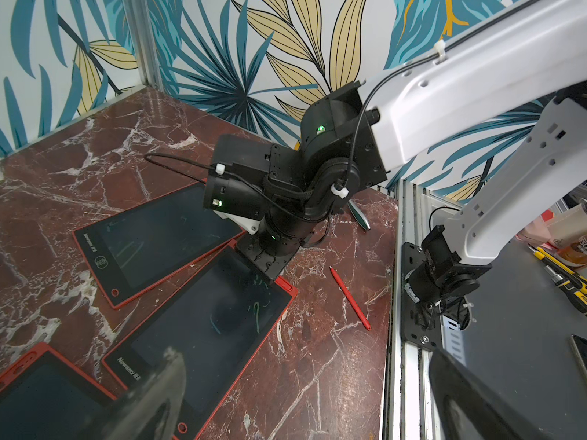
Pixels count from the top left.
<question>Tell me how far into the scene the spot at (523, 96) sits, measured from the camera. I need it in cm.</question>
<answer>17.0 centimeters</answer>
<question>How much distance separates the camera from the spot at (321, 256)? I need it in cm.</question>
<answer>46.6 centimeters</answer>
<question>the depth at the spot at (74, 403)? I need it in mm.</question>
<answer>282 millimeters</answer>
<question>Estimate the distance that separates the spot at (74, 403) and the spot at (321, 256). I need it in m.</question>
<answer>0.366 meters</answer>
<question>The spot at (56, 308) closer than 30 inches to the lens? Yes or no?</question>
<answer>yes</answer>
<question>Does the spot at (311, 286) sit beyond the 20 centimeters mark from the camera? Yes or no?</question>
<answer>yes</answer>
